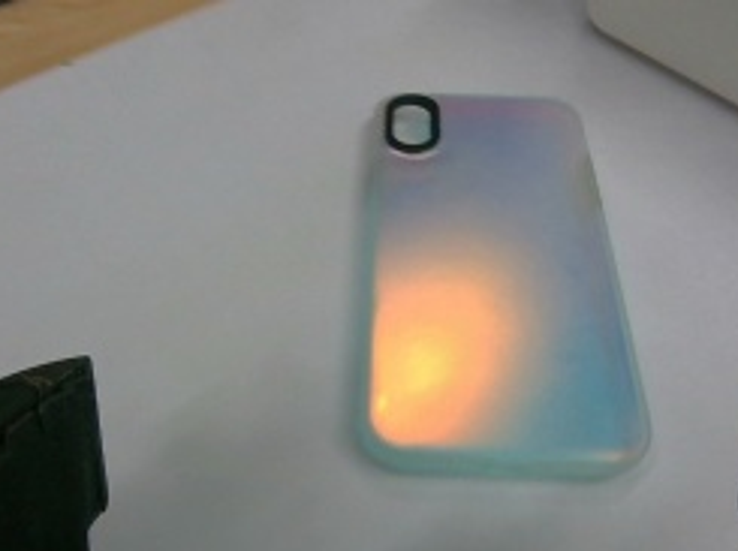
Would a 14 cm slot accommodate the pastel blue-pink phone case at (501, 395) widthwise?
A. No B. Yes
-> B
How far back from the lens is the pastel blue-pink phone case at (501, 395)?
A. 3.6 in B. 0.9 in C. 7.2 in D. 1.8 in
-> C
